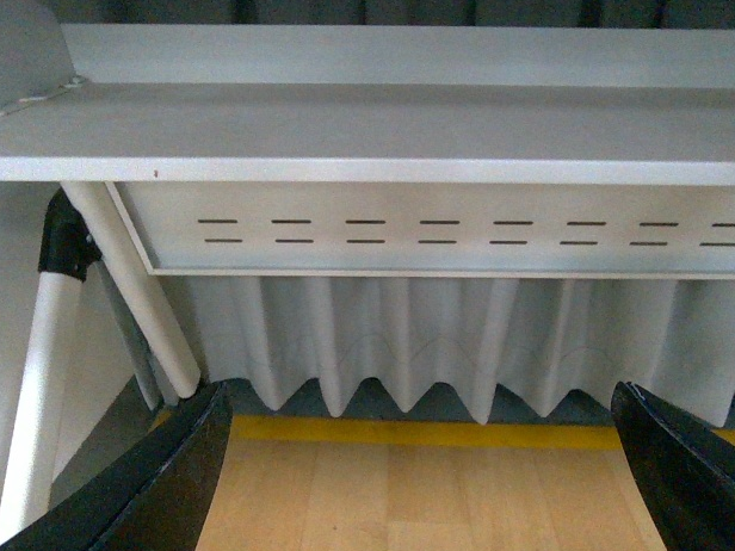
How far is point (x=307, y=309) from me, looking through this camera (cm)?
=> Estimated at 73.4 cm.
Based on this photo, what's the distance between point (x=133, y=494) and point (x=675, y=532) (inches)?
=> That's roughly 3.5 in.
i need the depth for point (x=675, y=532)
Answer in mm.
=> About 79 mm from the camera.
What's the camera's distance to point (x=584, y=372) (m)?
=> Its depth is about 0.775 m.
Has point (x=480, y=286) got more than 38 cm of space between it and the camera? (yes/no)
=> yes
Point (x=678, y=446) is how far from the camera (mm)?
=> Depth: 77 mm.
